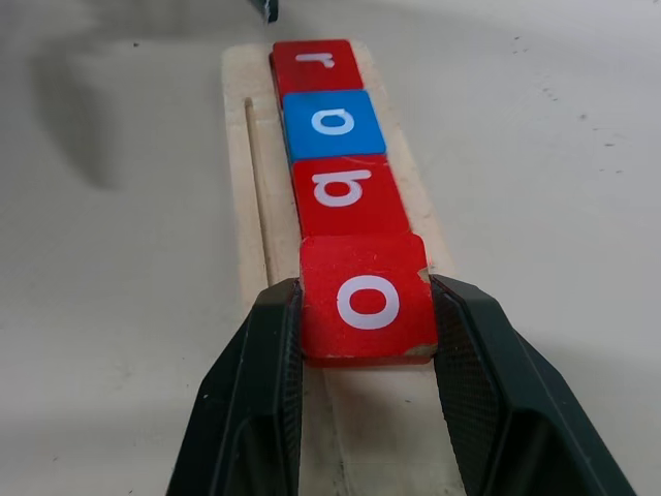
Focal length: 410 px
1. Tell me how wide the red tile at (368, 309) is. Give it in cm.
The red tile at (368, 309): about 2.8 centimetres.
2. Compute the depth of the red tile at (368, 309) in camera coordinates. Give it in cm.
I'd say 8.9 centimetres.
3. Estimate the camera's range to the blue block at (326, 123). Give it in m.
About 0.134 metres from the camera.
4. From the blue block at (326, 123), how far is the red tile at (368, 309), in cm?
7.1 centimetres
